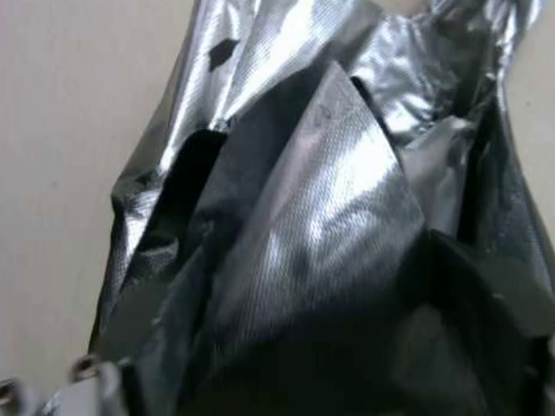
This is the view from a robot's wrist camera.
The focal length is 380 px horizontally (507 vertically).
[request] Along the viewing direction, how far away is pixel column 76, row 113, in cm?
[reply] 38.7 cm
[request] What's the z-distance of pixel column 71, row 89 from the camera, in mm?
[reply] 386 mm
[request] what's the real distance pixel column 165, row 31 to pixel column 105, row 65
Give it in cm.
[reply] 7.7 cm
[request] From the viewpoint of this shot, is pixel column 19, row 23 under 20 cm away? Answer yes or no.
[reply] no
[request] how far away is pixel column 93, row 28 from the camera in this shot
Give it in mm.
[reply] 363 mm
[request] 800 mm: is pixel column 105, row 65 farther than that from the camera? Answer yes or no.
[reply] no
